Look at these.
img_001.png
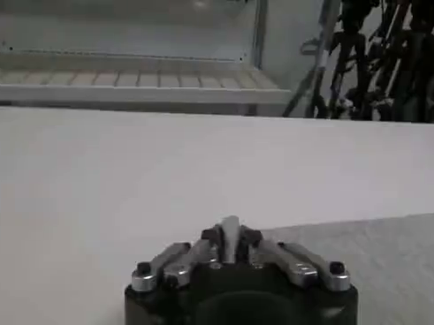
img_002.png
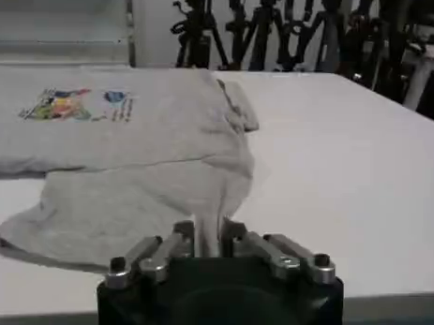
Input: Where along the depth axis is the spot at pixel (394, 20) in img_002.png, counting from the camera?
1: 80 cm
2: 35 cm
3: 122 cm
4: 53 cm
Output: 3: 122 cm
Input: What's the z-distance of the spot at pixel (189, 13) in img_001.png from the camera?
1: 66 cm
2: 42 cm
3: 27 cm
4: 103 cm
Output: 4: 103 cm
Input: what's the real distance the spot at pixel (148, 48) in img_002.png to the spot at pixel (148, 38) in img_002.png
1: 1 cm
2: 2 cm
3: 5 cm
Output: 3: 5 cm
